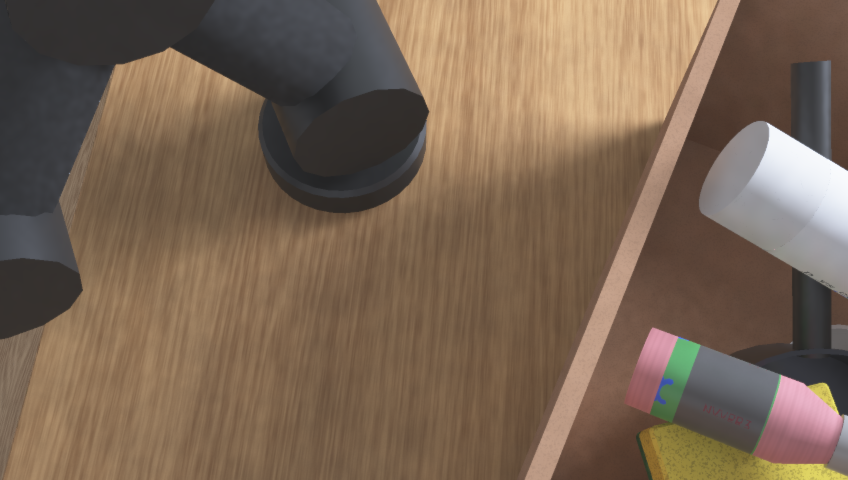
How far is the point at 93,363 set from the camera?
70.6cm

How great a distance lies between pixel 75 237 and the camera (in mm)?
749

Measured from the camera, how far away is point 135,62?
0.819 m

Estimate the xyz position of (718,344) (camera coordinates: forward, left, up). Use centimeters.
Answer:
(71.1, -22.2, -7.9)

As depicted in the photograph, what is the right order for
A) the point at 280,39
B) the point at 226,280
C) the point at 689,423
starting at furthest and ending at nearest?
the point at 226,280 → the point at 280,39 → the point at 689,423

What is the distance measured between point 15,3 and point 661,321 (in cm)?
49.5

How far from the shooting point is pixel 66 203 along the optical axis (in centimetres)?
159.4

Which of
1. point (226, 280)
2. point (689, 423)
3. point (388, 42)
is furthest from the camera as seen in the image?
point (226, 280)

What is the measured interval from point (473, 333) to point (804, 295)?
25.2 centimetres

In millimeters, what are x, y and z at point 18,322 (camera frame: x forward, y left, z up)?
(594, 256, -52)

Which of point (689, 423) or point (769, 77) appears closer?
point (689, 423)

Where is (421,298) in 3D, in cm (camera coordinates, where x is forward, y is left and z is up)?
(72.8, 0.2, -4.5)

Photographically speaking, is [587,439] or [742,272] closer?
[587,439]

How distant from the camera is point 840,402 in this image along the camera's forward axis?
0.635m

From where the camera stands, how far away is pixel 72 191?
160.4cm

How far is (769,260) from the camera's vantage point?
0.739 m

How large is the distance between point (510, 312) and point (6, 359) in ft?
3.458

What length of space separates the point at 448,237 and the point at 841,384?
0.303 m

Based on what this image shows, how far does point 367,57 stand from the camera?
0.645 metres

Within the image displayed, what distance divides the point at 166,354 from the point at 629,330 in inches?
13.80

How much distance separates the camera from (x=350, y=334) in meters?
0.716

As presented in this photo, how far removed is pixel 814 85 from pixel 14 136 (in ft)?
1.460

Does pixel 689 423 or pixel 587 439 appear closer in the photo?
pixel 689 423
